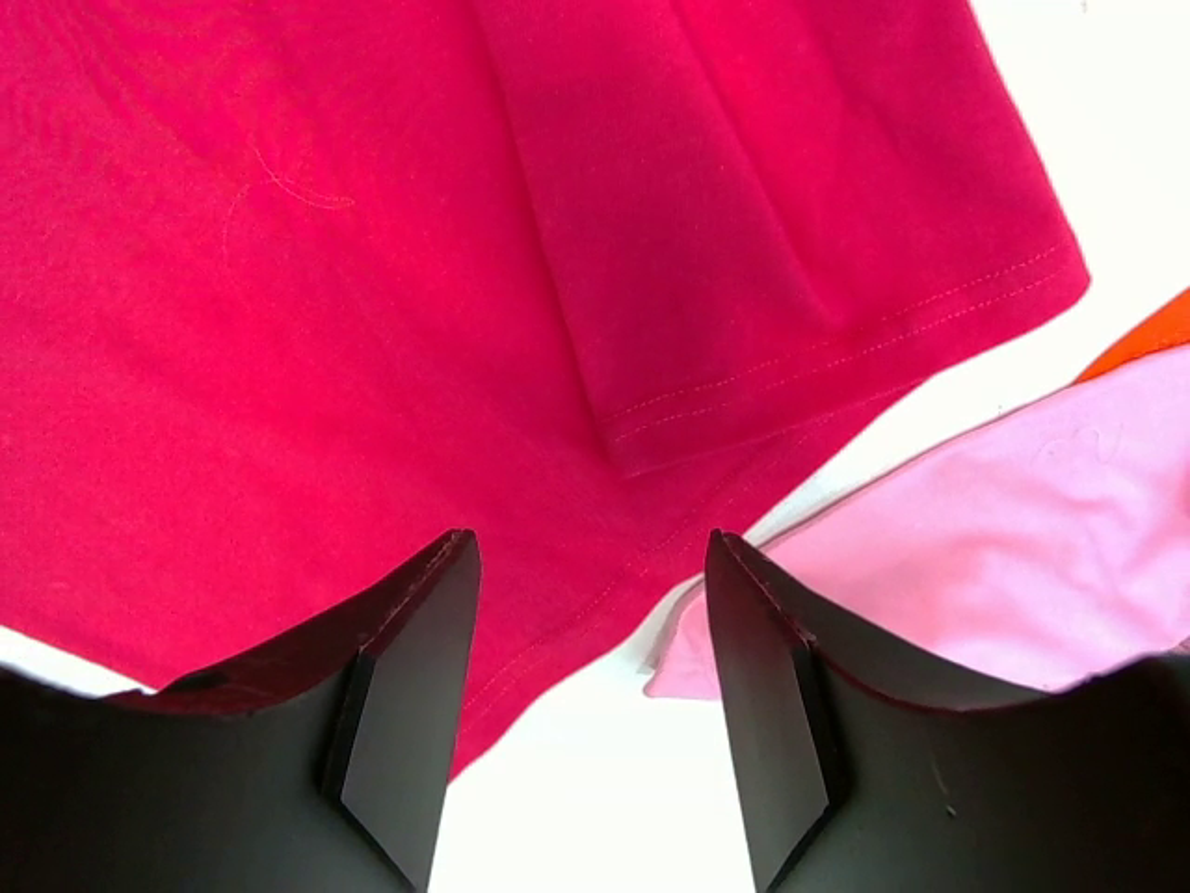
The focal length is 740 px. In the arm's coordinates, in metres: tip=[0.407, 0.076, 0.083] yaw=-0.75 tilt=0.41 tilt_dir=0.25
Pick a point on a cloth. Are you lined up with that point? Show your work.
Cloth: pixel (555, 278)
Spot straight below the gripper: (530, 386)
Offset right in the image ~ 0.008 m
Offset up in the image ~ 0.032 m
Image right, in the arm's axes = (cos(yaw), sin(yaw)) = (cos(-0.75), sin(-0.75)) = (0.732, -0.682)
Image up, in the arm's axes = (-sin(yaw), cos(yaw)) = (0.682, 0.732)
Move = offset right * image right + offset up * image up = 0.008 * (0.732, -0.682) + 0.032 * (0.682, 0.732) = (0.028, 0.018) m
Goal = tip + move = (0.407, 0.076) + (0.028, 0.018) = (0.435, 0.094) m
Distance to move = sqrt(0.028**2 + 0.018**2) = 0.033 m
Lined up (within 0.02 m)? 0.033 >= 0.02, so no
